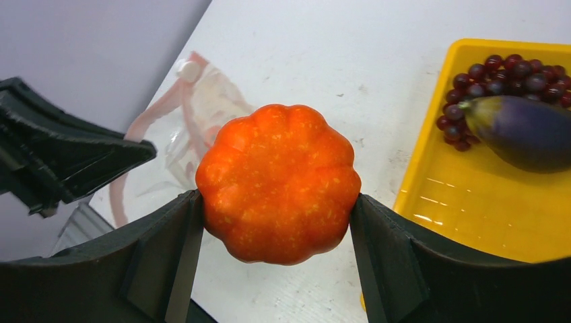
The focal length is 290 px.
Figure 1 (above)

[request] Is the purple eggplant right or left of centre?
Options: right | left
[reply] right
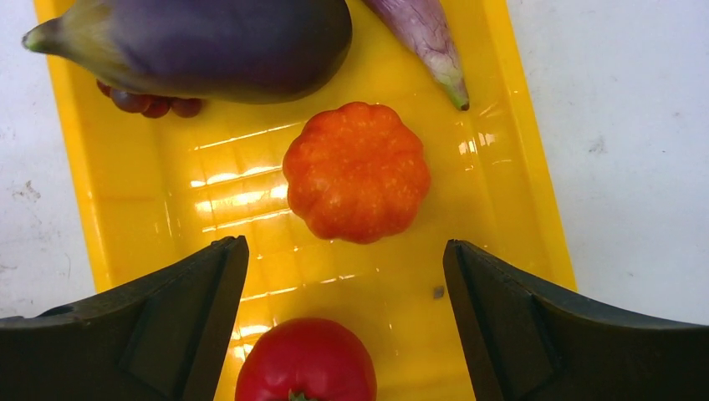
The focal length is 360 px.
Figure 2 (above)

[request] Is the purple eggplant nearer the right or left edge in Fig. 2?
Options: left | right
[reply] left
